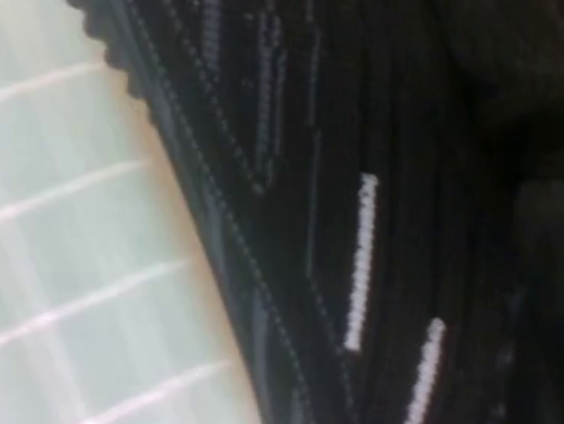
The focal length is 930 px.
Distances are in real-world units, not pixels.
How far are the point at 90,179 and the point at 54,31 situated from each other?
7.1cm

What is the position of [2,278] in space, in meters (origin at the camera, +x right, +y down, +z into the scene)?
(-0.120, 0.028, 0.398)

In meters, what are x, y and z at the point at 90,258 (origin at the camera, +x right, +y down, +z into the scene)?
(-0.085, 0.020, 0.411)

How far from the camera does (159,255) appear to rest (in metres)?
0.418

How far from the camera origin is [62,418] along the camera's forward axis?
39.4 centimetres

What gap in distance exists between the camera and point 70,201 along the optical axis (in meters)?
0.413

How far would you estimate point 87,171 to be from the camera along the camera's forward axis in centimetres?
41.6

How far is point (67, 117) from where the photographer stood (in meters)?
0.418

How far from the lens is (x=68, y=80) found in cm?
42.2

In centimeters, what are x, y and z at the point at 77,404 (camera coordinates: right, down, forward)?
(-8.7, 8.2, 39.8)

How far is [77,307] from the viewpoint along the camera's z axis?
1.329 feet

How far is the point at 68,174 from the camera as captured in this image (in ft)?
1.361

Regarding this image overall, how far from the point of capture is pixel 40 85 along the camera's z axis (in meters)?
0.419
